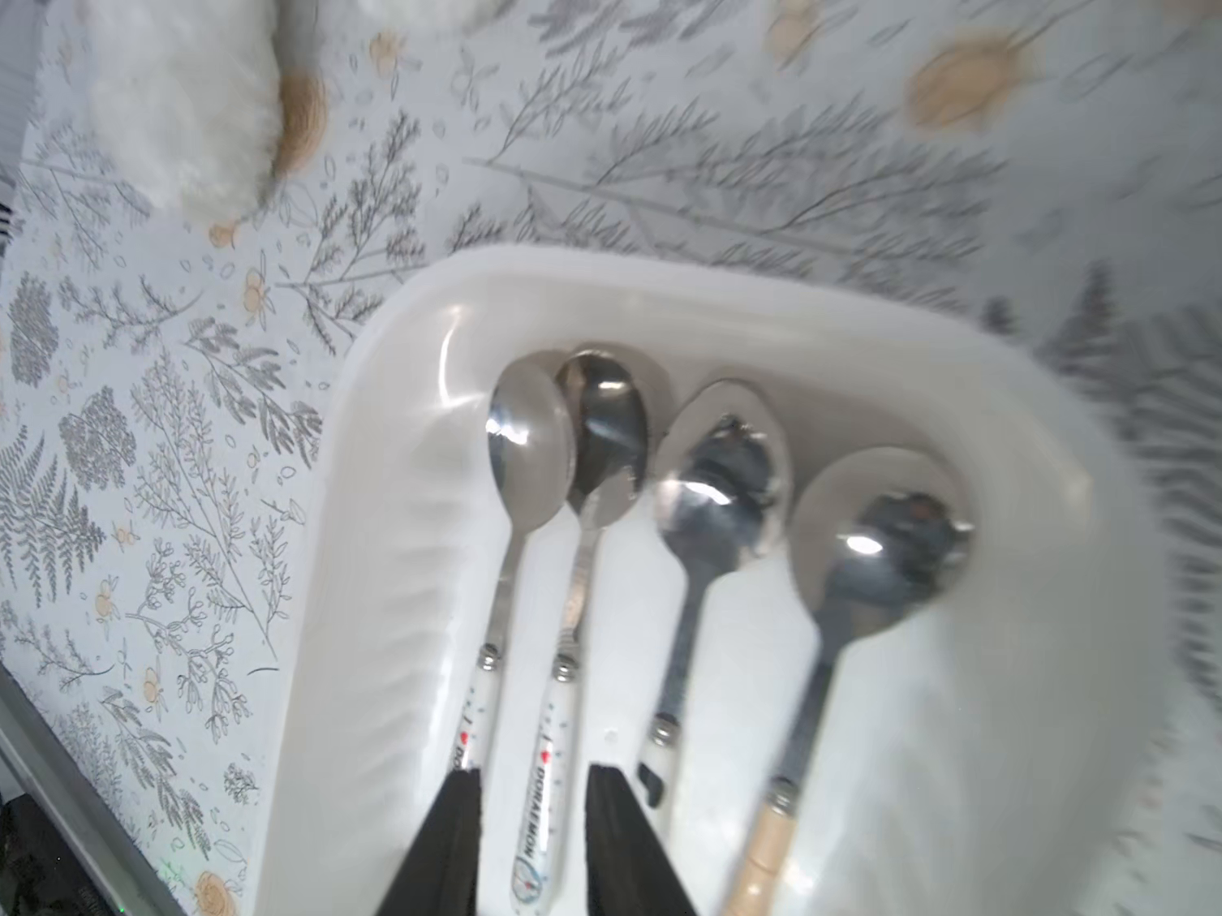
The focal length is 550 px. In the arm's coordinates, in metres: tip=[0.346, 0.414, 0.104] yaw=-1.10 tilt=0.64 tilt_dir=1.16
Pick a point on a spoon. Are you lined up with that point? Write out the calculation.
Spoon: at (877, 539)
Where the gripper would land if lowered vertically: (649, 665)
Offset right in the image: about 0.058 m
Offset up in the image: about 0.040 m
Image right, in the arm's axes = (cos(yaw), sin(yaw)) = (cos(-1.10), sin(-1.10)) = (0.454, -0.891)
Image up, in the arm's axes = (-sin(yaw), cos(yaw)) = (0.891, 0.454)
Move = offset right * image right + offset up * image up = 0.058 * (0.454, -0.891) + 0.040 * (0.891, 0.454) = (0.062, -0.034) m
Target = tip + move = (0.346, 0.414) + (0.062, -0.034) = (0.408, 0.380) m
Distance to move = sqrt(0.062^2 + (-0.034)^2) = 0.071 m
Lined up (within 0.02 m)? 0.071 >= 0.02, so no
